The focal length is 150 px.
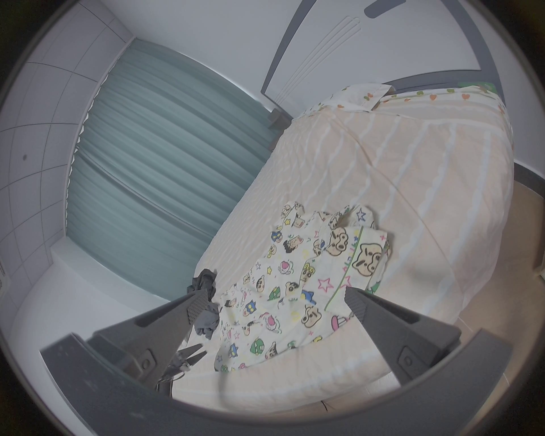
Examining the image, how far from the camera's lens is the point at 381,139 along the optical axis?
28.7 centimetres

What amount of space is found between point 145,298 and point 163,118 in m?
2.680

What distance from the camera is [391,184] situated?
0.761 feet

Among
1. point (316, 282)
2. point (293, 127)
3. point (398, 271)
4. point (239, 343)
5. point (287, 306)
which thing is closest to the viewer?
point (398, 271)

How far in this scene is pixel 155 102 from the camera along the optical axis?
1099mm

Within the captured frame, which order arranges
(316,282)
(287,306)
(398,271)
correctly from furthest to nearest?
(287,306) → (316,282) → (398,271)

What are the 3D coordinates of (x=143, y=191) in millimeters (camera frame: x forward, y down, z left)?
(1421, -321, 1564)

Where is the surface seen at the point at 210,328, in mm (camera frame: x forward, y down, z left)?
(508, 471, 262)

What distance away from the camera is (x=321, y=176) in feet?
1.450

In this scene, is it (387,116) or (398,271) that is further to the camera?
(387,116)

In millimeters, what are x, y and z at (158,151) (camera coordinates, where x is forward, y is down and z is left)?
(1327, -755, 1295)

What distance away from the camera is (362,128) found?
33.7cm

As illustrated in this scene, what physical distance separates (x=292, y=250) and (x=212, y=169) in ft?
5.082

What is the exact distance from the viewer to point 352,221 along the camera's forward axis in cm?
27.8

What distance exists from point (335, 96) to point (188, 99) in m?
1.621

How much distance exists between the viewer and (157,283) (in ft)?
6.166

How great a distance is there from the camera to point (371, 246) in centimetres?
19.7

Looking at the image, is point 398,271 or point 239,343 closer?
point 398,271

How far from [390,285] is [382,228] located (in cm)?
10.0

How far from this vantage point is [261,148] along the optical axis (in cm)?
164.3

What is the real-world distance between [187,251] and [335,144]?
6.952 feet

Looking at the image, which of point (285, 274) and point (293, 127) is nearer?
point (285, 274)

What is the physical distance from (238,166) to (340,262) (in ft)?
5.433
